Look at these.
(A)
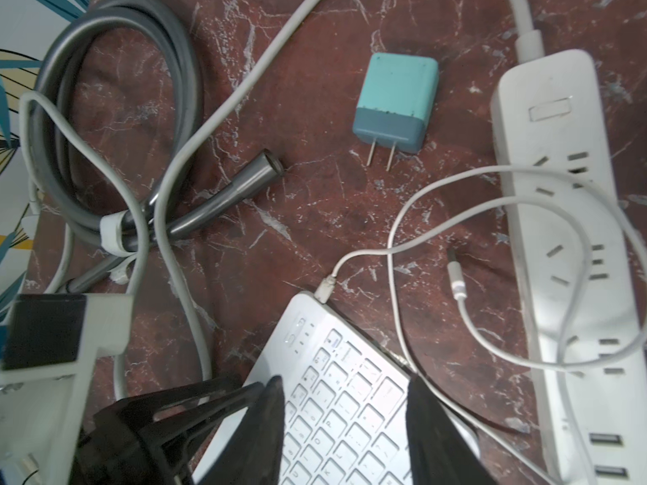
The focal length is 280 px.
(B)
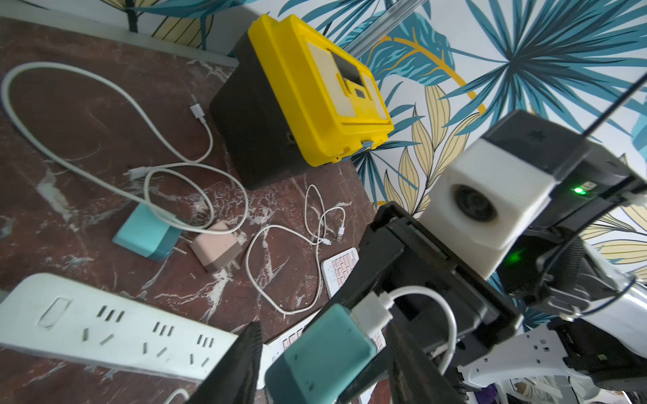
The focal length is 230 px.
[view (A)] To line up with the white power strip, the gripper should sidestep right.
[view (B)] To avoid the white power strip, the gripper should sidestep right.
